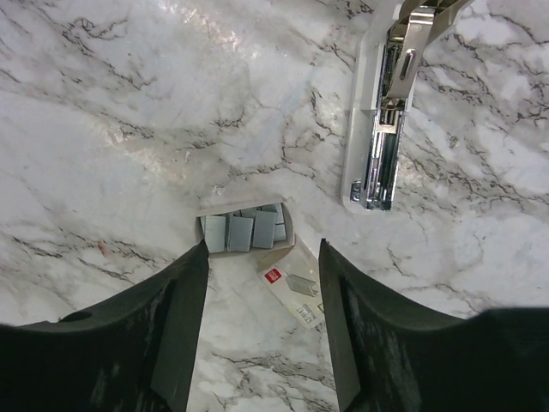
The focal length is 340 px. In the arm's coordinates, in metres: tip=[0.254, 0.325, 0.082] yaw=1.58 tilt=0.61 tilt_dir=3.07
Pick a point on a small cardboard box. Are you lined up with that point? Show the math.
Small cardboard box: at (283, 246)
Going straight down, the gripper lands at: (261, 216)
Gap right in the picture ~ 0.013 m
Gap up in the picture ~ -0.019 m
Picture right, in the arm's axes = (cos(yaw), sin(yaw)) = (cos(1.58), sin(1.58)) = (-0.009, 1.000)
Picture up, in the arm's axes = (-sin(yaw), cos(yaw)) = (-1.000, -0.009)
Move = gap right * picture right + gap up * picture up = 0.013 * (-0.009, 1.000) + (-0.019) * (-1.000, -0.009) = (0.019, 0.013) m
Target = tip + move = (0.254, 0.325) + (0.019, 0.013) = (0.273, 0.338) m
Length of the move = sqrt(0.019**2 + 0.013**2) = 0.023 m
Lined up (within 0.02 m)? 0.023 >= 0.02, so no
